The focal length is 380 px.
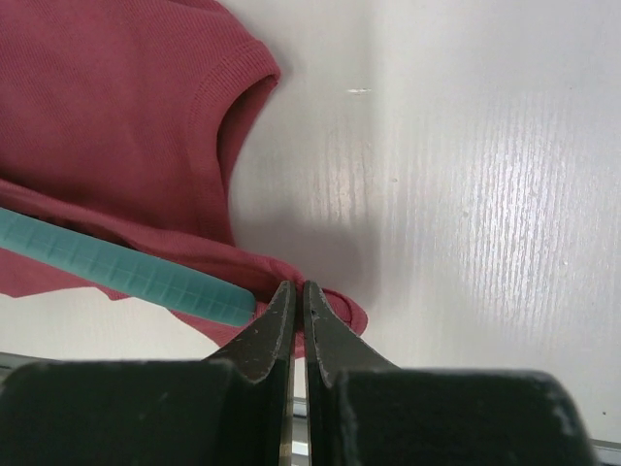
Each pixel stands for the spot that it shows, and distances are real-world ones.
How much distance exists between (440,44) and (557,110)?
0.194ft

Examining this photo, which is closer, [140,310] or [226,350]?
[226,350]

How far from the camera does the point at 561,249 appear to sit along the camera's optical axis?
0.17 metres

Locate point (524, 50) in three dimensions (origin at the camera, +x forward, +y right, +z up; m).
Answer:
(0.163, 0.093, 0.081)

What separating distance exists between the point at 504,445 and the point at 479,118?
0.17 m

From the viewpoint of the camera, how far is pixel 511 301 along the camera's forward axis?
0.608 feet

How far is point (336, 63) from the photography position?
185 millimetres

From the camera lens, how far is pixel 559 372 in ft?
0.61

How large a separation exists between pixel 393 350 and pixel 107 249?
0.15 m

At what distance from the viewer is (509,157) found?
0.17 m

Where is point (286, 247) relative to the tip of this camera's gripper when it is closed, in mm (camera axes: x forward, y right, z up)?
(63, -9, 14)

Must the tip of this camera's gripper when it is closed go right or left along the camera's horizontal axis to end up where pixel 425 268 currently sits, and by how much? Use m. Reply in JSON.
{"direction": "right", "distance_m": 0.062}

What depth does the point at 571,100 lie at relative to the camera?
0.16m

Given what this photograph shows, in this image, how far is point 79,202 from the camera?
0.22m

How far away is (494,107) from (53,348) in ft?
1.07

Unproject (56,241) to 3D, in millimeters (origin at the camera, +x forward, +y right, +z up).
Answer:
(156, -105, -2)

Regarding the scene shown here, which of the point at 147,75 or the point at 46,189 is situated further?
the point at 46,189

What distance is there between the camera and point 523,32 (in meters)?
0.16

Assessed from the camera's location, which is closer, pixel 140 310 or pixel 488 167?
pixel 488 167

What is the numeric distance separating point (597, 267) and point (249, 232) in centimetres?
17.2

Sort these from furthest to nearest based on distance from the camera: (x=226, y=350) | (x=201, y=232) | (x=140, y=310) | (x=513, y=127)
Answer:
(x=140, y=310)
(x=201, y=232)
(x=513, y=127)
(x=226, y=350)

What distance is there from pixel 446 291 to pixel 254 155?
123 mm

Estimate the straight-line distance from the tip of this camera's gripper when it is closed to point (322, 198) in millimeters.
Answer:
66

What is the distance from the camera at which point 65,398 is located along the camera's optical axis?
0.105ft

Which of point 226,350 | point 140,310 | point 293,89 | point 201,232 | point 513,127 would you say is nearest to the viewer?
point 226,350

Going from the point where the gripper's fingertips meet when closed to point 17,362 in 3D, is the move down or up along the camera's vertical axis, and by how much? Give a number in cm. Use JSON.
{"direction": "down", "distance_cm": 7.8}

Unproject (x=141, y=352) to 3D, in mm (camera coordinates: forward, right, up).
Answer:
(256, -115, -79)
